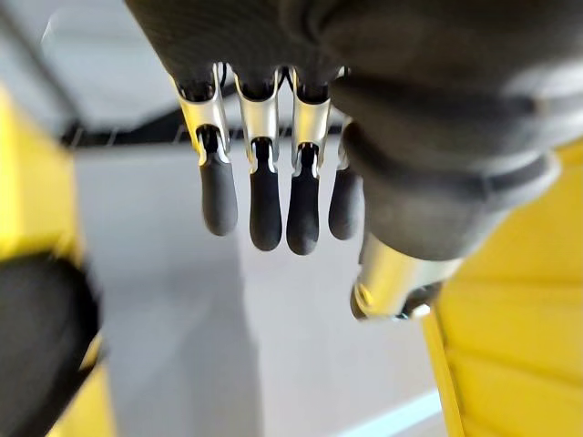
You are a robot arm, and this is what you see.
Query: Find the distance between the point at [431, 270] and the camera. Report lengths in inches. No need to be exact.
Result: 3 inches
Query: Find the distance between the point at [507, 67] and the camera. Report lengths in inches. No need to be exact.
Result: 2 inches
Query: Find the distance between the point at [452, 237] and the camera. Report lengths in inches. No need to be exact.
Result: 3 inches
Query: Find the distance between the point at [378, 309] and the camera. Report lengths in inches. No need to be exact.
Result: 4 inches
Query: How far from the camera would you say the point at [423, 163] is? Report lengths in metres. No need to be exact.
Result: 0.06 metres
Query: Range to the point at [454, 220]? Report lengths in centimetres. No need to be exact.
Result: 7 centimetres
